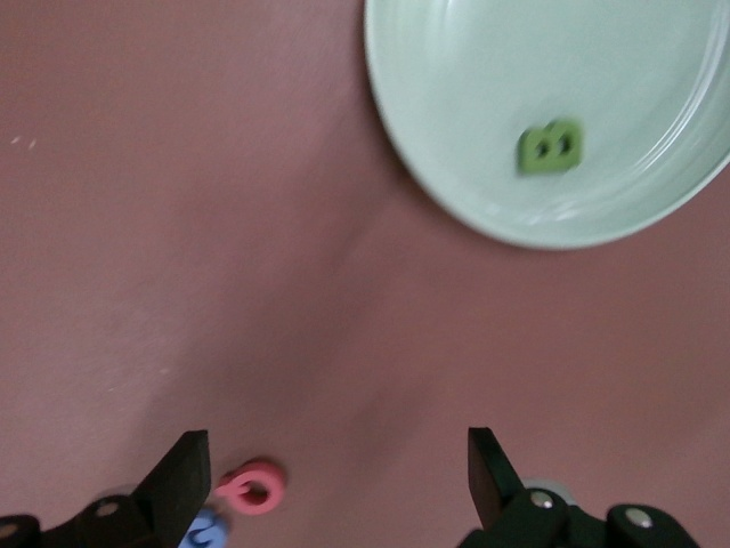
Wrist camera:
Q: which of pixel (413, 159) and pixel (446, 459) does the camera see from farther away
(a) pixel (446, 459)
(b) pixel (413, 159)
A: (a)
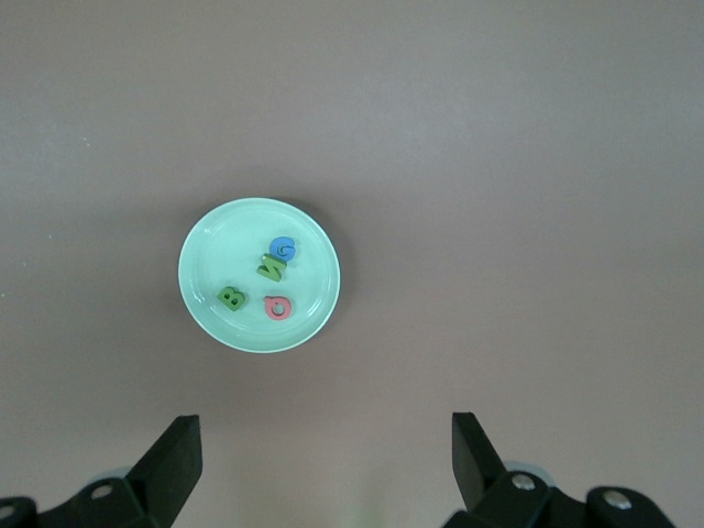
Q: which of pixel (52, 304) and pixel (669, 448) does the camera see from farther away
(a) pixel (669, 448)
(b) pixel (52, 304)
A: (a)
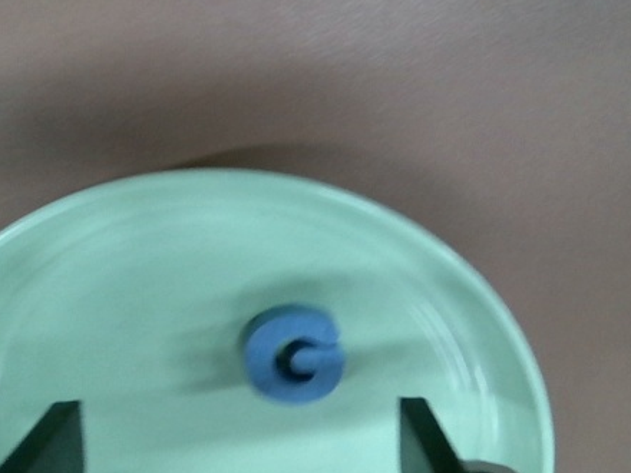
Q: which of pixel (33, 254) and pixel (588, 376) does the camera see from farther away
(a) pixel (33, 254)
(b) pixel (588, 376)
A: (b)
